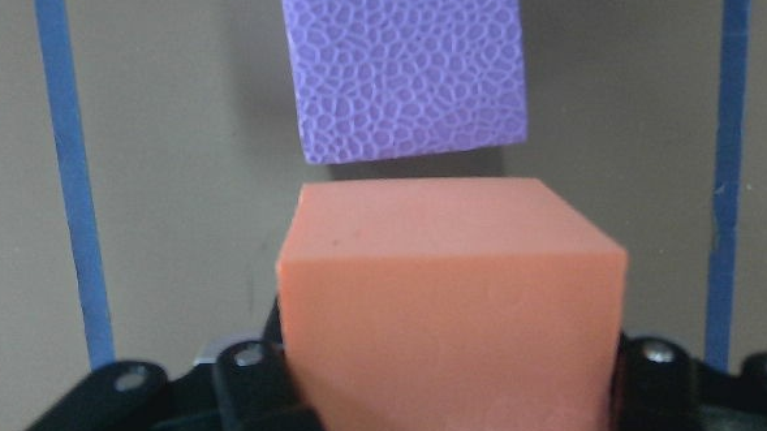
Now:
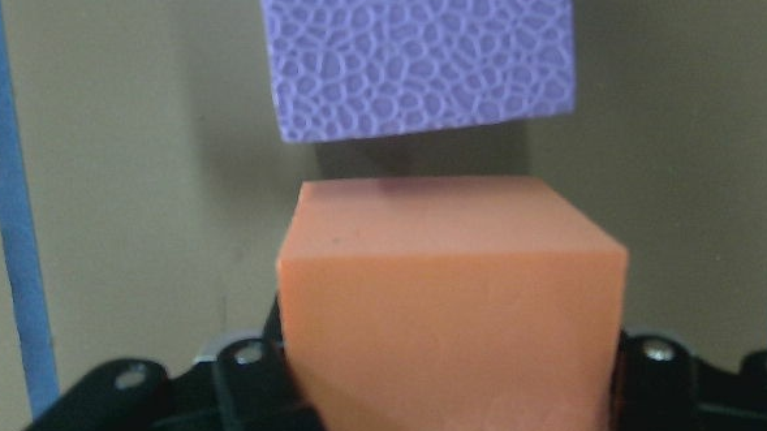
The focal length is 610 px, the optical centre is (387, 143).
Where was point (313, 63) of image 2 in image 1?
[329, 105]
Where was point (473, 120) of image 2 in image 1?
[450, 148]
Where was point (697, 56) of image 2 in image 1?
[643, 84]
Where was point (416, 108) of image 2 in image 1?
[406, 139]
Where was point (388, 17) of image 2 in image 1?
[385, 71]
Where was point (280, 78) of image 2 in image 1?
[304, 117]
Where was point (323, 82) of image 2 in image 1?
[337, 120]
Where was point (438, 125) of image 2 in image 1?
[424, 151]
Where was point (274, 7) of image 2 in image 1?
[300, 64]
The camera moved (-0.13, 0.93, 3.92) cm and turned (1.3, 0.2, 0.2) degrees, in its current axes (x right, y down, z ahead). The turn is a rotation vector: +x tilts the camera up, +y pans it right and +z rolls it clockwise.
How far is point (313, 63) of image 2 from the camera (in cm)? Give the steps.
Match in image 1: (329, 105)
Lens distortion: small
Corrected for the turn = (329, 105) rotated by (-1.3, -0.2, -0.2) degrees = (327, 119)
Disparity in y = 119 - 63 = 56 px
Pixels from centre = 119 - 143 = -24 px
Depth = (focal length * move down - pixels from centre * move ahead) / disparity = (610 * 0.93 - (-24) * 3.92) / 56 = (567.3 - (-94.08)) / 56 = 661.38 / 56 = 11.8 cm
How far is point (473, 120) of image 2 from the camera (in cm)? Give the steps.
Match in image 1: (450, 148)
Lens distortion: small
Corrected for the turn = (450, 148) rotated by (-1.3, -0.2, -0.2) degrees = (448, 162)
Disparity in y = 162 - 120 = 42 px
Pixels from centre = 162 - 143 = 19 px
Depth = (focal length * move down - pixels from centre * move ahead) / disparity = (610 * 0.93 - 19 * 3.92) / 42 = (567.3 - 74.48) / 42 = 492.82 / 42 = 11.7 cm
